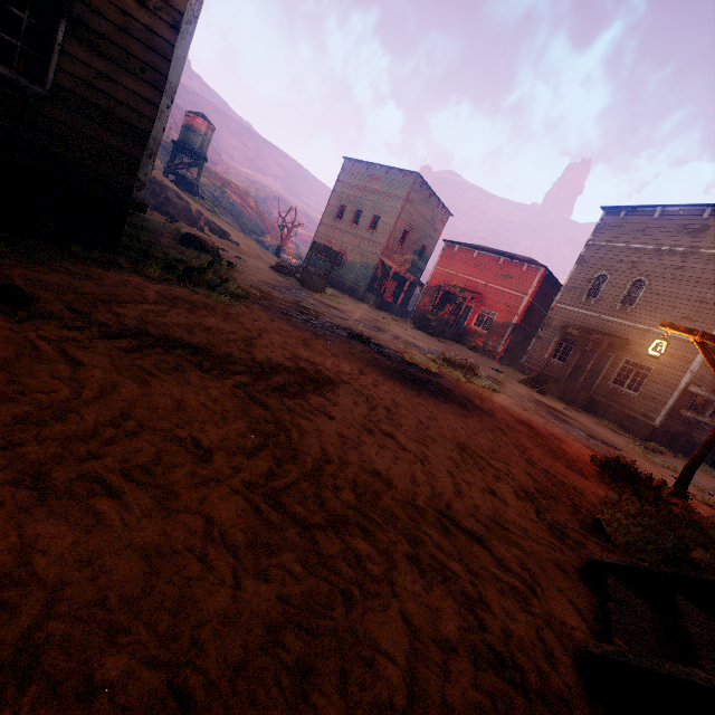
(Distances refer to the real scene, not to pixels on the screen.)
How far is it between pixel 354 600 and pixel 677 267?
73.8 ft

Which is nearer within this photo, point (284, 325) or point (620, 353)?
point (284, 325)

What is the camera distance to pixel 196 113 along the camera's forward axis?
30.8m

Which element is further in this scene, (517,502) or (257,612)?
(517,502)

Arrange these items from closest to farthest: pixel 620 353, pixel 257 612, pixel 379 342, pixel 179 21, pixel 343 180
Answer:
pixel 257 612
pixel 179 21
pixel 379 342
pixel 620 353
pixel 343 180

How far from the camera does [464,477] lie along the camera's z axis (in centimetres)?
359

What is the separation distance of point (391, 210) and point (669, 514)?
28405 mm

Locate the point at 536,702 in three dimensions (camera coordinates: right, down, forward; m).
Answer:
(0.79, 1.51, 1.57)

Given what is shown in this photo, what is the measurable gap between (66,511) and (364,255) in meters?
31.0

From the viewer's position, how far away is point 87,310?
354 cm

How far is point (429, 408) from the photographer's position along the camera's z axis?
562 centimetres

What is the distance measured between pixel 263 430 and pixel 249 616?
4.87 feet

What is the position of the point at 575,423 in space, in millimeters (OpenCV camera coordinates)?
(7460, 2270, 12211)

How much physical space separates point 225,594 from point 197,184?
1483 inches

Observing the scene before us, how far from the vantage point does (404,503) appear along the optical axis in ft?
8.71

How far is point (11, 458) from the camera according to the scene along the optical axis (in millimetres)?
1569

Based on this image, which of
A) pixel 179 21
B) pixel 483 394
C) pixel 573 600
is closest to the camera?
pixel 573 600

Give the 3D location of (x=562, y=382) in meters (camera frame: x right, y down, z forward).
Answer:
(10.69, 1.31, 18.64)

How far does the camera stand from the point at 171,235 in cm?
1408

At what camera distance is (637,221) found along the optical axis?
1936cm

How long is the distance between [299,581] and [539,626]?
1.42 m

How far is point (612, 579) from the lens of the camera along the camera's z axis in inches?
99.6

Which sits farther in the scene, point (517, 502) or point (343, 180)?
point (343, 180)
